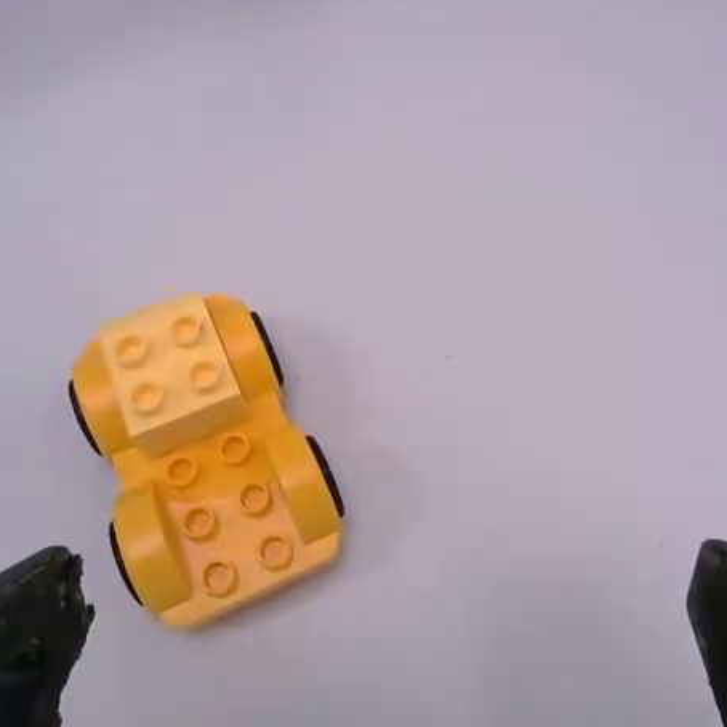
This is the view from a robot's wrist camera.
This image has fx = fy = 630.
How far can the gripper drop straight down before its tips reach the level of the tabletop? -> 97 mm
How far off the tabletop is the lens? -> 197 mm
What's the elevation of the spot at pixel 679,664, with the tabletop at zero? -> 0 mm
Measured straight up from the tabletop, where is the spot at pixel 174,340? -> 40 mm
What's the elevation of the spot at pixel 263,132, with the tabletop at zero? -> 0 mm
